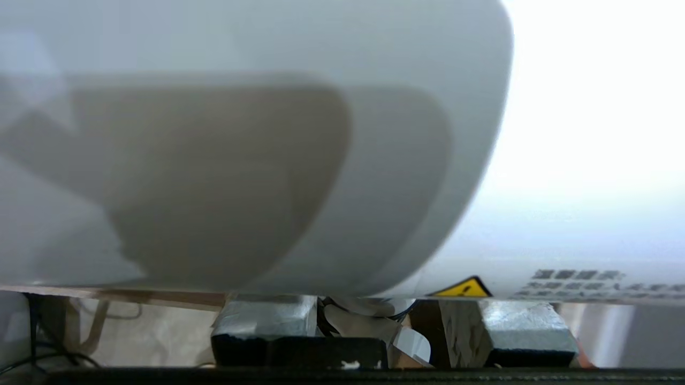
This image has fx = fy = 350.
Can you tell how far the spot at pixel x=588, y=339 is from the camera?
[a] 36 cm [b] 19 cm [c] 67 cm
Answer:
a
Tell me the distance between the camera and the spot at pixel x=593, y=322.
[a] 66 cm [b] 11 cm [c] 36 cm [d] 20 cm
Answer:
c
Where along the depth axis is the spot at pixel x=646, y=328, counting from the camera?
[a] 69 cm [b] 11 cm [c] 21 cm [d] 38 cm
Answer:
d
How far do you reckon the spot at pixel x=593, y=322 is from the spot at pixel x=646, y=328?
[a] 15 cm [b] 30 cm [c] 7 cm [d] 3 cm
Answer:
c
